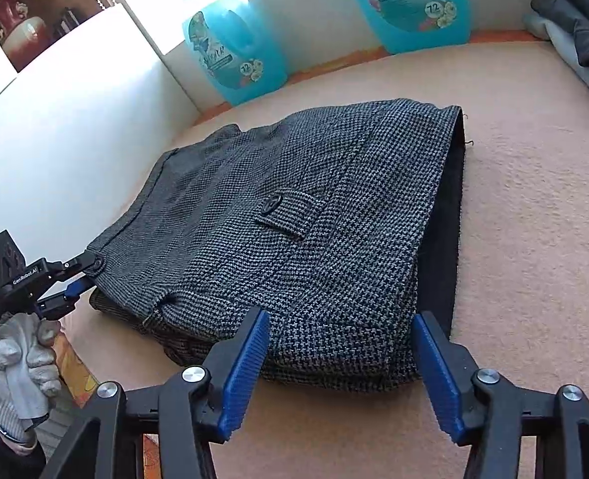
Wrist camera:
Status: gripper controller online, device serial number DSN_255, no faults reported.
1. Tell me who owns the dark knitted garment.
Can't tell from the photo.
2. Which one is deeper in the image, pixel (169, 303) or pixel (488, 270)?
pixel (169, 303)
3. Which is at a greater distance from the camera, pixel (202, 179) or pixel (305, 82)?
pixel (305, 82)
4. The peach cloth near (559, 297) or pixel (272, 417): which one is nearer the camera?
the peach cloth near (559, 297)
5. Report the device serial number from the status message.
The device serial number is DSN_255.
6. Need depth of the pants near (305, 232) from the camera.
approx. 16.9 centimetres
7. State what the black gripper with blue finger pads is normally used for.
It is normally used for grasping and moving objects.
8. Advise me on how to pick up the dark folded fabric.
Pinch a raised fold firmly and lift slowly so that the fabric doesn't slip or snag.
